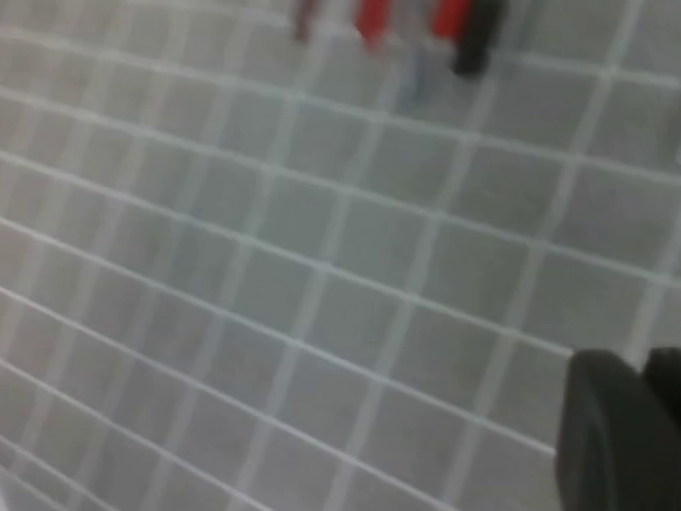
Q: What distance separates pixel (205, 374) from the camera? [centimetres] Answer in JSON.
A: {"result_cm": 44}
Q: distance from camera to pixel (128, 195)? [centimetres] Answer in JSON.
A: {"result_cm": 49}
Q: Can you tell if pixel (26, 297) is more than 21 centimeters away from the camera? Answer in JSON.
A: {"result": true}
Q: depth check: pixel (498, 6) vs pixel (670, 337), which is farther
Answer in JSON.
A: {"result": "pixel (498, 6)"}
